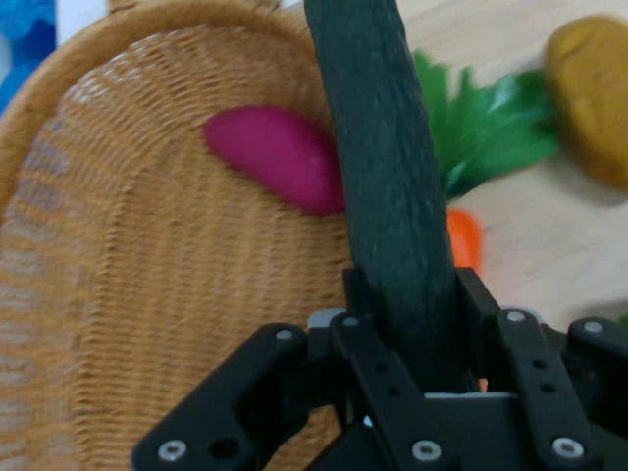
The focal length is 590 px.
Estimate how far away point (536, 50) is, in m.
0.348
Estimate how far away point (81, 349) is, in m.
0.375
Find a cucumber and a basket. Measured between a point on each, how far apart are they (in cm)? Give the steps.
Cucumber: at (385, 178), depth ≈ 17.5 cm
Basket: at (127, 285), depth ≈ 38.1 cm
Offset in the image plane ≈ 14.9 cm
Depth offset = 38.1 − 17.5 = 20.6 cm
Straight-line distance = √(offset in the image plane² + depth offset²) = √(14.9² + 20.6²) = 25.4 cm
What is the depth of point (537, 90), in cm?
31.3
